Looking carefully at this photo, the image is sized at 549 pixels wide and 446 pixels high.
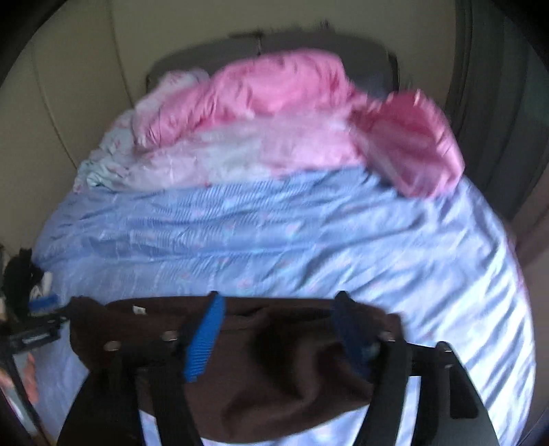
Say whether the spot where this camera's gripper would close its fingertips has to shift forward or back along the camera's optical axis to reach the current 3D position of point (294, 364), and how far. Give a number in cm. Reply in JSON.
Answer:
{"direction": "forward", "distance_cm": 8.8}

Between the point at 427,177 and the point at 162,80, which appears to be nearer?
the point at 427,177

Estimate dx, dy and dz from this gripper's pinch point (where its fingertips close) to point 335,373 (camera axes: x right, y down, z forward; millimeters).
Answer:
(70, 130, 81)

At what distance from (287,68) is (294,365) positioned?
0.693m

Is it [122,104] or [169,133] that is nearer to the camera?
[169,133]

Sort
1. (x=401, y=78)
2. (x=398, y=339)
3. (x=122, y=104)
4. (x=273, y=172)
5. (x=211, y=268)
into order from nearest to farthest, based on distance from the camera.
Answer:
(x=398, y=339), (x=211, y=268), (x=273, y=172), (x=401, y=78), (x=122, y=104)

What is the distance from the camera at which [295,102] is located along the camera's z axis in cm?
52.9

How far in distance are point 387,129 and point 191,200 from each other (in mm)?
451

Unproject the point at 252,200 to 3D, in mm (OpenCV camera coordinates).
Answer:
(-48, -70, 411)

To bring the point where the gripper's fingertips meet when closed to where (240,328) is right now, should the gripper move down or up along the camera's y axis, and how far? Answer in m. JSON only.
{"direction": "down", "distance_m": 0.085}

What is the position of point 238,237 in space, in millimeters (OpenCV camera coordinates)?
(-61, 3, 333)

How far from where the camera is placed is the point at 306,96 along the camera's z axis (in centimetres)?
54.3

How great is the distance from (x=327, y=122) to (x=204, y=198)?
1.088ft

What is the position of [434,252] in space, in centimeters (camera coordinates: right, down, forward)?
(29.1, 3.0, 31.1)

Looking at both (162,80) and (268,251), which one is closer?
(268,251)

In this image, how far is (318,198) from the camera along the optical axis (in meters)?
0.399

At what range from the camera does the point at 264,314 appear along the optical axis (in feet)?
0.856

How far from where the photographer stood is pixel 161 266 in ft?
1.089

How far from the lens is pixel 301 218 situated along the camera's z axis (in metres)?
0.349

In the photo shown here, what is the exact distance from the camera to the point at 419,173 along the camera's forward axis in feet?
1.165

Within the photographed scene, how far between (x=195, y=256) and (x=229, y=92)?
0.429 meters

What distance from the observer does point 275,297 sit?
0.927 feet

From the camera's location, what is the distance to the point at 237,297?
0.284 meters

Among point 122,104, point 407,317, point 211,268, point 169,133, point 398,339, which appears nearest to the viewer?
point 398,339

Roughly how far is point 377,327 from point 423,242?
0.335 meters

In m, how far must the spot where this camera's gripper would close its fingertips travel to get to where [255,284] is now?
0.183

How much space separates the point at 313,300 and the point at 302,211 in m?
0.165
